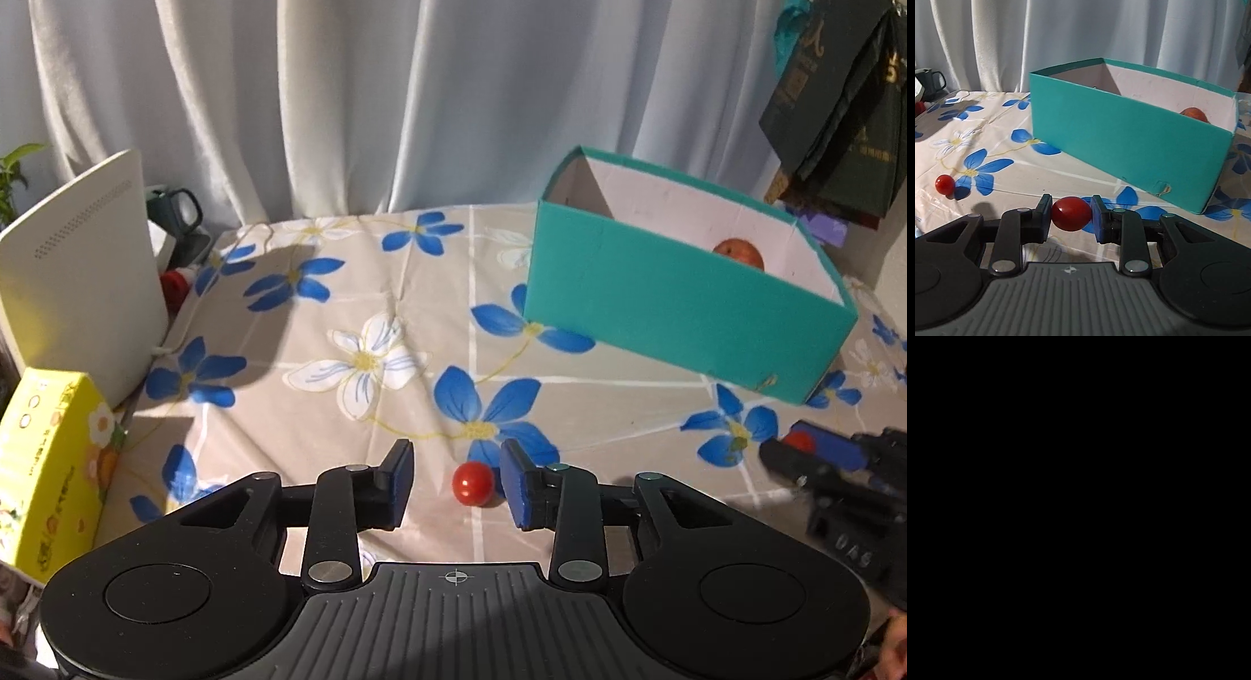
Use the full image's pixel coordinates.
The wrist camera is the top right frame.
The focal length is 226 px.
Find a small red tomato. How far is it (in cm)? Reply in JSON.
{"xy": [1071, 213], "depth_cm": 11.8}
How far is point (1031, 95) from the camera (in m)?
0.339
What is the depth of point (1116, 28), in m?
0.495
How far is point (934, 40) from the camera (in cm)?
53.5
